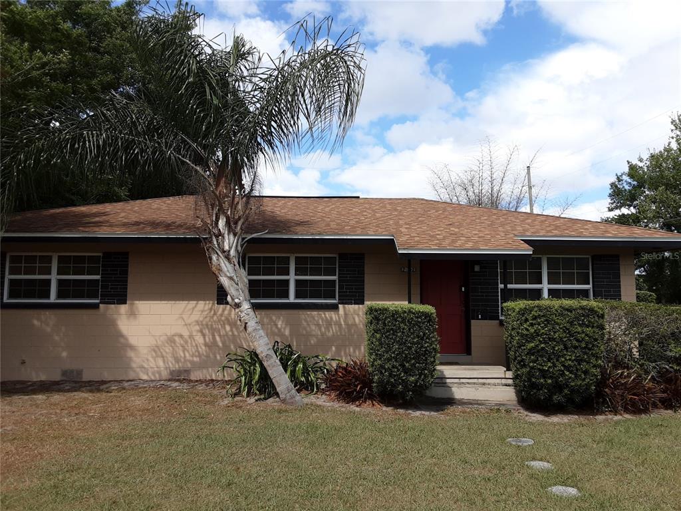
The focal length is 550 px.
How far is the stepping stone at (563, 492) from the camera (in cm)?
487.4
